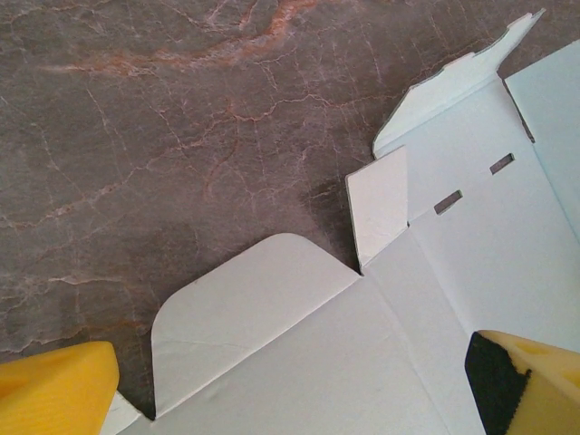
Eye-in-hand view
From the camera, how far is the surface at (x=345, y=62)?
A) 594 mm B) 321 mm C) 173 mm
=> C) 173 mm
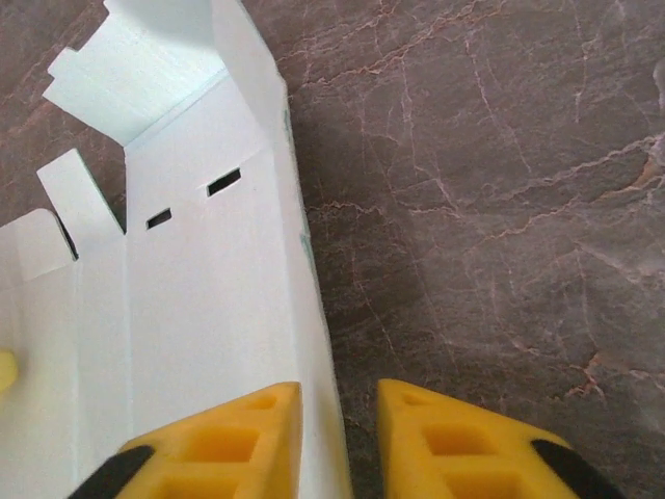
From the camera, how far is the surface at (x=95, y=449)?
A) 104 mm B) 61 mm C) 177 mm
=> C) 177 mm
